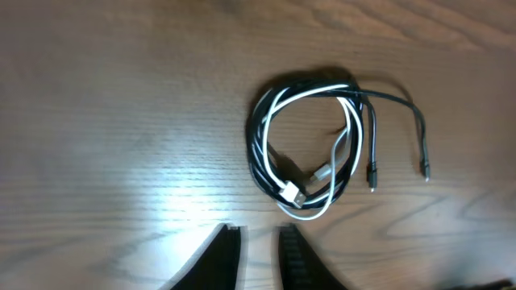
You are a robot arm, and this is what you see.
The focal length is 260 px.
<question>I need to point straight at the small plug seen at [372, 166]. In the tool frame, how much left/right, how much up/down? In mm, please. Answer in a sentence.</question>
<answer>It's 120 mm right and 71 mm down.</answer>
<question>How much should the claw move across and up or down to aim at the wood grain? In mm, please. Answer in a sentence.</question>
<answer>Translate 90 mm left and 35 mm up.</answer>
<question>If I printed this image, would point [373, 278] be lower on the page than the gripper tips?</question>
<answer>Yes.</answer>
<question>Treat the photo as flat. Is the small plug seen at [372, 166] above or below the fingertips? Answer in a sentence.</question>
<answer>In the photo, the small plug seen at [372, 166] is above the fingertips.</answer>
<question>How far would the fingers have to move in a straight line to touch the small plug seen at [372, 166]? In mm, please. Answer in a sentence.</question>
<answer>It's 219 mm.</answer>
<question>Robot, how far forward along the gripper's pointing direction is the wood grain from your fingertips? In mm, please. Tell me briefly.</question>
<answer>About 118 mm along the axis.</answer>
